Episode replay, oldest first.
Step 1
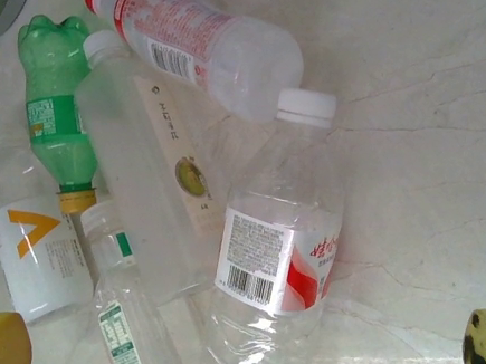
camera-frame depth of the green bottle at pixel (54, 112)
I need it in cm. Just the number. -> 33.7
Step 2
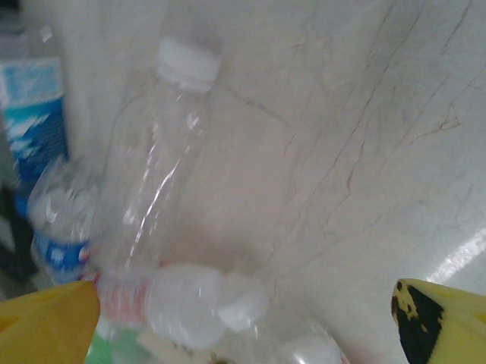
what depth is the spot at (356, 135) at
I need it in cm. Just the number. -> 15.0
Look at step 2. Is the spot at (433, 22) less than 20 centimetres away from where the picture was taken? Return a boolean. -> True
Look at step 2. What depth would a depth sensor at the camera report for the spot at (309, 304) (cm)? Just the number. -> 21.0
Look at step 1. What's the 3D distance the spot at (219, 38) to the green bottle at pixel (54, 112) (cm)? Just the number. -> 16.8
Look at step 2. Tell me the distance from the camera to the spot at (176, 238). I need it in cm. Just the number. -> 24.7
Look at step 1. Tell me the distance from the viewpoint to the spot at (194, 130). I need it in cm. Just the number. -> 33.2
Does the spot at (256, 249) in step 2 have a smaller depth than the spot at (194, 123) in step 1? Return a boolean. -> True
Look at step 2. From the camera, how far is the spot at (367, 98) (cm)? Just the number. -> 14.1
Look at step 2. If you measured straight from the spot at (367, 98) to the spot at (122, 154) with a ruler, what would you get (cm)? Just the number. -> 18.0
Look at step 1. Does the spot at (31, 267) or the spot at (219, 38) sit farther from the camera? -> spot at (31, 267)
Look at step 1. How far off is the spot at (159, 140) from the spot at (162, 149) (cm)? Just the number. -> 0.7
